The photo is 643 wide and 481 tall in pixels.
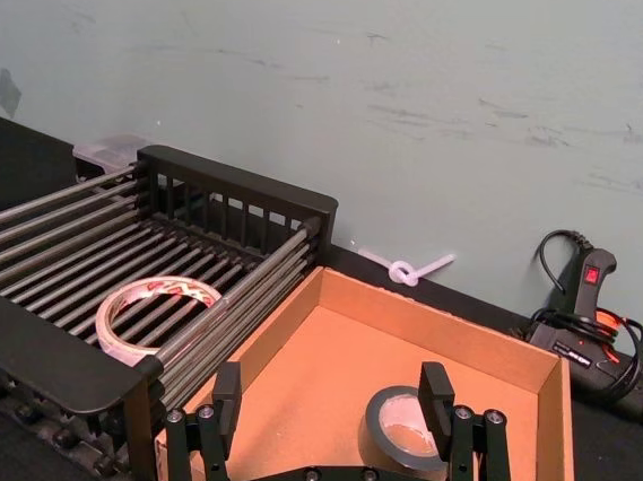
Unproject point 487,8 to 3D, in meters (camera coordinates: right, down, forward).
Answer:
(0.128, -0.179, 0.342)

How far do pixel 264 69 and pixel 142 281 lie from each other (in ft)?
0.81

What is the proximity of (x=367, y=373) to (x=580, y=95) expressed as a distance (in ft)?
0.86

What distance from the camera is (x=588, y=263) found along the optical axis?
35.3 centimetres

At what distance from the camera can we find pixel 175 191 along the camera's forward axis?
487 mm

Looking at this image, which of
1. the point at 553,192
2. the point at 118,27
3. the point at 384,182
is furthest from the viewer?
the point at 118,27

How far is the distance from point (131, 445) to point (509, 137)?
1.139 feet

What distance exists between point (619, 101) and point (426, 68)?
5.78 inches

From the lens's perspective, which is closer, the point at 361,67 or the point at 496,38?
the point at 496,38

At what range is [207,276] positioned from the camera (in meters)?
0.40

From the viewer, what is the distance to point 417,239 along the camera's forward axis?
1.477ft

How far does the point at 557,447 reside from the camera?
262mm

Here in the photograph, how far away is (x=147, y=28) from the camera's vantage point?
0.52 m

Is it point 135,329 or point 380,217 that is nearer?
point 135,329

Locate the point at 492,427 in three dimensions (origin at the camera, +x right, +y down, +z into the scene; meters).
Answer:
(0.058, 0.063, 0.150)

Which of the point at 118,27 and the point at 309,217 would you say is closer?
the point at 309,217

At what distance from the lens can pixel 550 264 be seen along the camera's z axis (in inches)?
15.56

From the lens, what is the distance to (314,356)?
34.4 cm

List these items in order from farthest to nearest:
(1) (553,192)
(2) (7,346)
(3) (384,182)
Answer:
(3) (384,182) → (1) (553,192) → (2) (7,346)

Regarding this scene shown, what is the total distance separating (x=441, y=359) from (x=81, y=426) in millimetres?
257

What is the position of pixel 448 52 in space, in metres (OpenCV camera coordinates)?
(0.104, -0.155, 0.367)

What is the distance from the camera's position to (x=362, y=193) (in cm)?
46.0

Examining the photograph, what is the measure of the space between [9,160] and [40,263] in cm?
31.2
